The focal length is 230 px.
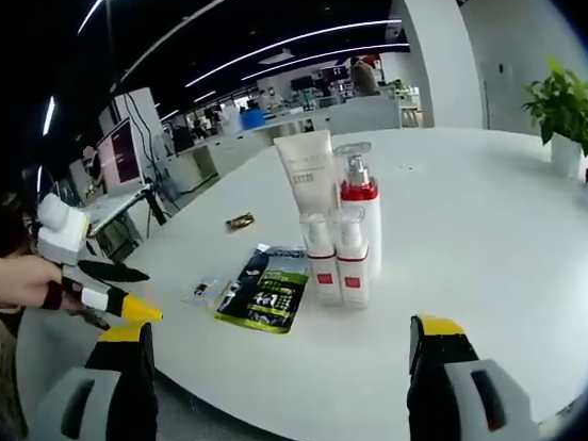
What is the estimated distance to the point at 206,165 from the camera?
3.59m

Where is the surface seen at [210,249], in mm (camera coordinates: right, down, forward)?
(-171, 60, 435)

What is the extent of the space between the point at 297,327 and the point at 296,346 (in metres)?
0.03

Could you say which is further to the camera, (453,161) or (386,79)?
(386,79)

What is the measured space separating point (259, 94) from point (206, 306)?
5755 mm

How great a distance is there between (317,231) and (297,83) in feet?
18.11

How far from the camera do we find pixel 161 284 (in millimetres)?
366

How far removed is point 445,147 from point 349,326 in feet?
2.35

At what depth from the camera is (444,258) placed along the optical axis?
26.1cm

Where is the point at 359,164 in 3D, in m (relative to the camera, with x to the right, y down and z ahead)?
(0.063, -0.054, 0.205)

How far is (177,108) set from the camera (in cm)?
461.3

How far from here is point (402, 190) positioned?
449mm

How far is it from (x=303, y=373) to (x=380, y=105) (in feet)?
4.25

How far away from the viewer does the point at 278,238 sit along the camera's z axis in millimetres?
411

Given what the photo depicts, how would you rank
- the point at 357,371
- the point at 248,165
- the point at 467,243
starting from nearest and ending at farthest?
the point at 357,371 → the point at 467,243 → the point at 248,165

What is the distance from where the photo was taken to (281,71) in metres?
4.76

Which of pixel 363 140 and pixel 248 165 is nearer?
pixel 363 140

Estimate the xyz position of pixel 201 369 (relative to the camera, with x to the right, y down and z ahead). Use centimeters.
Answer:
(-10.6, 17.6, 20.6)

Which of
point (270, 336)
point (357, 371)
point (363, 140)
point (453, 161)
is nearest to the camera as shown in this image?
point (357, 371)

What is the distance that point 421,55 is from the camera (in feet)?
5.53

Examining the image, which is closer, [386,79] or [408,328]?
[408,328]

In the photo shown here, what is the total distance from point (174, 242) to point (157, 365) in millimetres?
352

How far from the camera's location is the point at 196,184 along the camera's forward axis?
3572 mm
